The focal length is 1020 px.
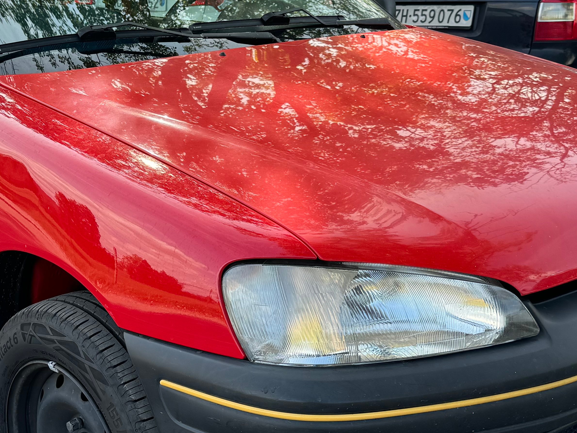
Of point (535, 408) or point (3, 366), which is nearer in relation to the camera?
point (535, 408)

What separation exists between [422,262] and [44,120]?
0.93 metres

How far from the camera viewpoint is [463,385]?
190 cm

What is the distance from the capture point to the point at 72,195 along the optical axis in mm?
2110

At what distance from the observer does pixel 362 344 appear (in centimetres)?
188

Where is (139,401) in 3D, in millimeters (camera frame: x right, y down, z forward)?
(-295, 367, 2004)

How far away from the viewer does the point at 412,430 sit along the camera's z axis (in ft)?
6.15

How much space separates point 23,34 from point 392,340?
1.34 m

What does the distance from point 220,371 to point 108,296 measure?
0.31m

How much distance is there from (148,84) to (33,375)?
0.77m

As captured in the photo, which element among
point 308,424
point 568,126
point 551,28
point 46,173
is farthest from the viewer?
point 551,28

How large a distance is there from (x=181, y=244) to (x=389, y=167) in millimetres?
503

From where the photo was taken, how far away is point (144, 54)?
276cm

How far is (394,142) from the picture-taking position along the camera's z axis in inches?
91.1

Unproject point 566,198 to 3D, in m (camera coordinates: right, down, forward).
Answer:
(0.58, -0.04, 2.18)

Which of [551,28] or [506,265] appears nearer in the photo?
[506,265]

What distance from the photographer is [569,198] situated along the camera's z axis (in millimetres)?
2191

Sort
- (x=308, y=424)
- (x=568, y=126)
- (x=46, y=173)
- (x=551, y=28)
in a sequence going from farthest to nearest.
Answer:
(x=551, y=28) → (x=568, y=126) → (x=46, y=173) → (x=308, y=424)

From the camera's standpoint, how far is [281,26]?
315cm

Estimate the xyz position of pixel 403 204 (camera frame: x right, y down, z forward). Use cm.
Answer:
(22, -2, 203)

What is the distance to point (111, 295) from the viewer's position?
79.8 inches

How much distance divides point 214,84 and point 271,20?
0.65 meters

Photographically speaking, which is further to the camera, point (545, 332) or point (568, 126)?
point (568, 126)
